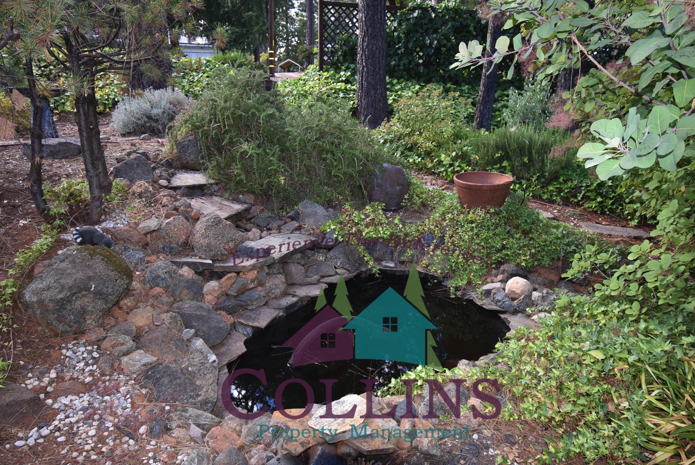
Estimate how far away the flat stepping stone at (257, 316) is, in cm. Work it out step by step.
Endpoints: (236, 321), (279, 310)
Physical size ≈ 30.7 cm
Size in pixels = √((279 - 236)² + (321 - 310)²) = 44 px
Focal length ≈ 410 px
Depth = focal length · physical size / size in pixels = 410 · 30.7 / 44 = 286.1 cm
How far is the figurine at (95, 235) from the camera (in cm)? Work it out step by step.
Endpoints: (73, 237), (113, 241)
Physical size ≈ 32.3 cm
Size in pixels = √((113 - 73)² + (241 - 237)²) = 40 px
Depth = focal length · physical size / size in pixels = 410 · 32.3 / 40 = 331.1 cm
